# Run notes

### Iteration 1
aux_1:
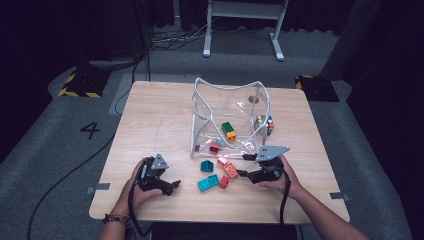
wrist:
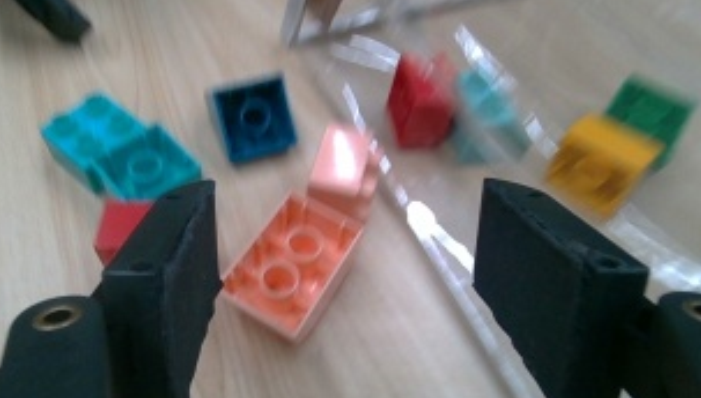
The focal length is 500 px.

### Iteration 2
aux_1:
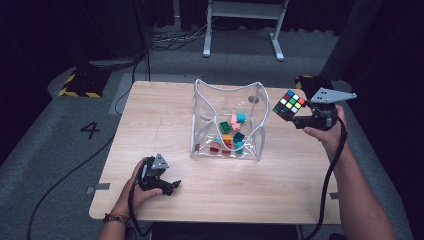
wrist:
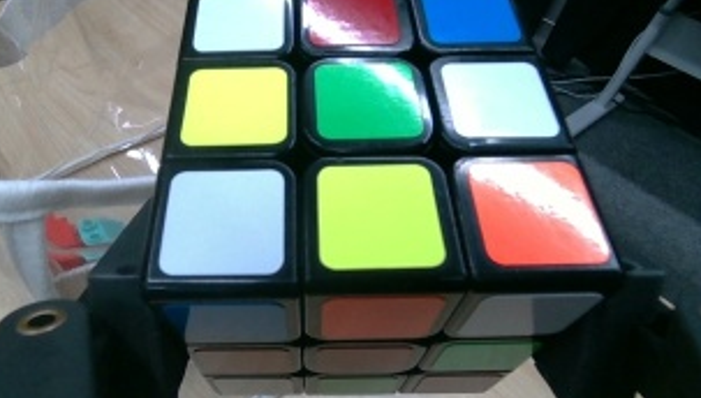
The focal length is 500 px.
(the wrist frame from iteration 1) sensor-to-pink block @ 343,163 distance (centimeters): 19
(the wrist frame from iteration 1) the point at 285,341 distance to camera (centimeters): 18
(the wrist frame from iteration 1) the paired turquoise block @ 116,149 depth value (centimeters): 19
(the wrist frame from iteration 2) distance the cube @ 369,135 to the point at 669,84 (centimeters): 219
